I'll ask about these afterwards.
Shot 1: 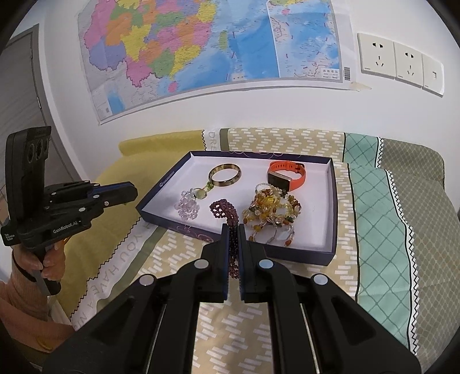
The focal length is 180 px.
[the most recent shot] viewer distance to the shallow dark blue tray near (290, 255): 17.5 cm
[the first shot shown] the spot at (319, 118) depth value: 32.9 cm
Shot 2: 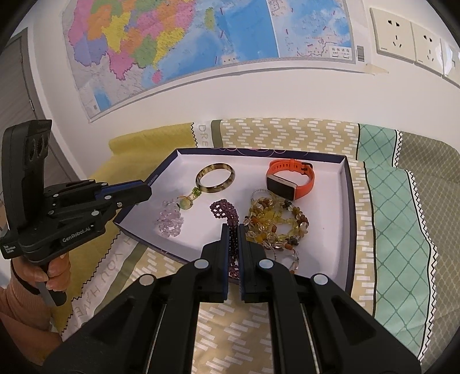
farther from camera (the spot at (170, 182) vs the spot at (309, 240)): the spot at (170, 182)
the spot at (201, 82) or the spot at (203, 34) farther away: the spot at (201, 82)
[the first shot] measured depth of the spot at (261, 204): 24.0 cm
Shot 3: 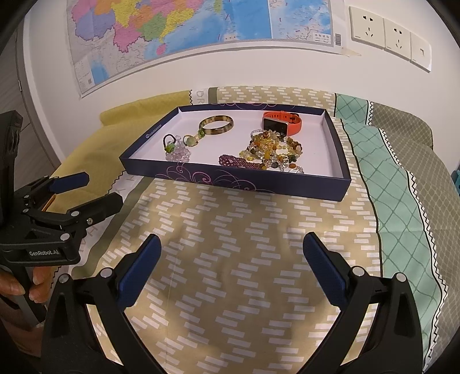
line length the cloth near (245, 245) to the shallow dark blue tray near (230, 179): 7.1 cm
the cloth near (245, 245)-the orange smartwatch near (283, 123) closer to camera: the cloth
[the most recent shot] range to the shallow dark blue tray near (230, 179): 18.5 cm
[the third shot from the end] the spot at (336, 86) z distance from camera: 27.1 cm
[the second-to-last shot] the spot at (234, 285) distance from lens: 15.5 cm
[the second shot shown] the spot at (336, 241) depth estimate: 15.7 cm
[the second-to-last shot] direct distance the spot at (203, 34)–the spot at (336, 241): 39.0 cm
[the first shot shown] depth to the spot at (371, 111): 26.2 cm
